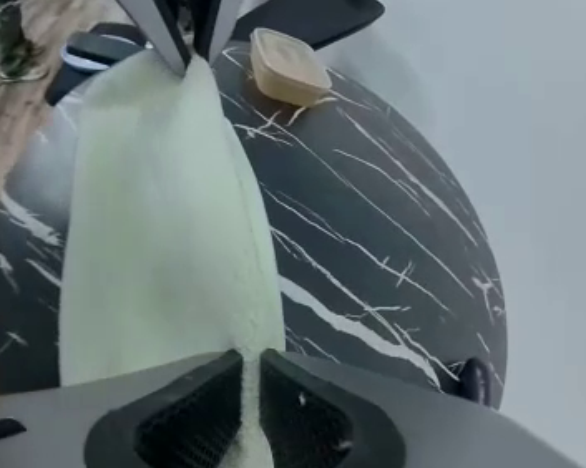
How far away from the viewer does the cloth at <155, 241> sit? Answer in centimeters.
14.4 centimeters from the camera.

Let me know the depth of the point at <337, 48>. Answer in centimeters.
Roughly 91.4 centimeters.

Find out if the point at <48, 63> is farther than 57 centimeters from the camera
Yes

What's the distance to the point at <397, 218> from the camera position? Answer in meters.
0.362 meters.

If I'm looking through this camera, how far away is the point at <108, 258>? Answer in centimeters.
14.1 centimeters or so.

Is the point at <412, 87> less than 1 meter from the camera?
Yes

